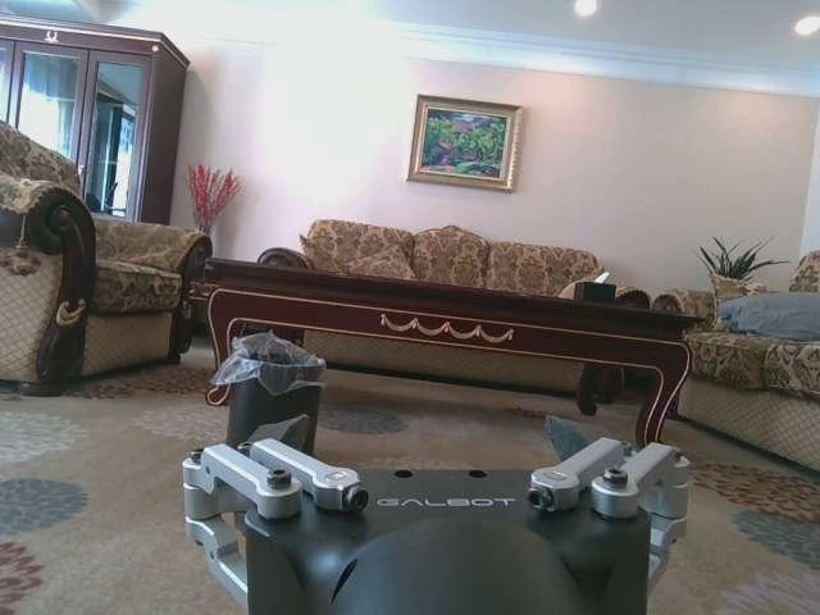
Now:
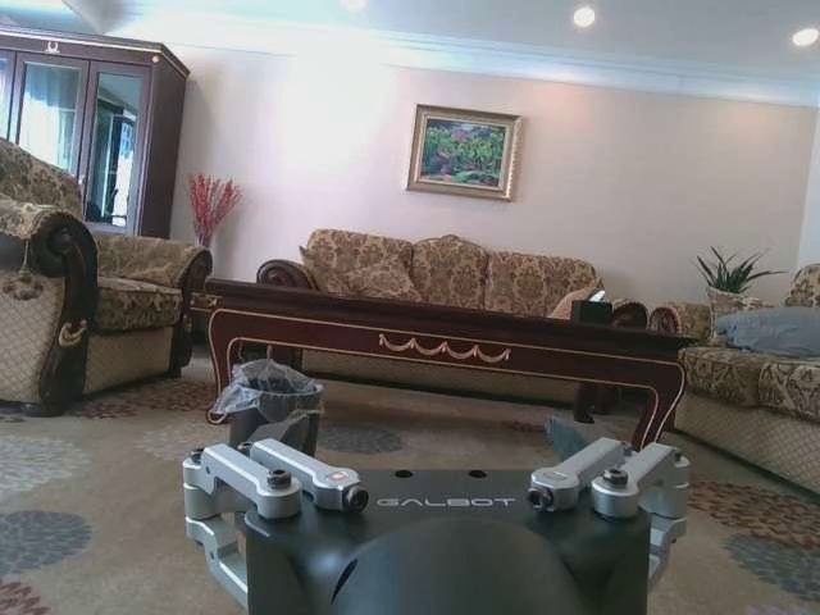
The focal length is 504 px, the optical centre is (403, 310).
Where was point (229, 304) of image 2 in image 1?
[230, 283]
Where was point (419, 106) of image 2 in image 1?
[420, 97]
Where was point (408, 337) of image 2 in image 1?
[410, 317]
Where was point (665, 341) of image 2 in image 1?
[671, 321]
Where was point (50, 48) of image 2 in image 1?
[49, 37]
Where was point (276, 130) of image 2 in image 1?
[276, 120]
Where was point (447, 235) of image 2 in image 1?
[448, 225]
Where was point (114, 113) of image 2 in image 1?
[114, 106]
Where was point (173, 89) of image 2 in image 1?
[173, 79]
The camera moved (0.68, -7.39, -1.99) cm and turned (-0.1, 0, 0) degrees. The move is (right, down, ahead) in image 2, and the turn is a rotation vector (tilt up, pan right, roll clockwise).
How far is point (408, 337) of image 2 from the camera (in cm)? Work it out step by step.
Match in image 1: (410, 317)
Lens distortion: small
Corrected for the turn = (410, 317) rotated by (0.1, 0, 0) degrees = (410, 316)
Disparity in y = 316 − 337 = -21 px
Pixels from centre = 316 − 310 = 6 px
Depth = (focal length × move down − pixels from centre × move ahead) / disparity = (504 × (-7.39) − 6 × (-1.99)) / (-21) = (-3724.56 − (-11.94)) / (-21) = -3712.62 / (-21) = 176.8 cm
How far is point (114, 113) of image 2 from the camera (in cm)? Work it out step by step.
Match in image 1: (114, 106)
Lens distortion: small
Corrected for the turn = (114, 106) rotated by (0.1, 0, 0) degrees = (114, 105)
Disparity in y = 105 − 113 = -8 px, too small to triangulate
Depth by eye ≈ 354.3 cm
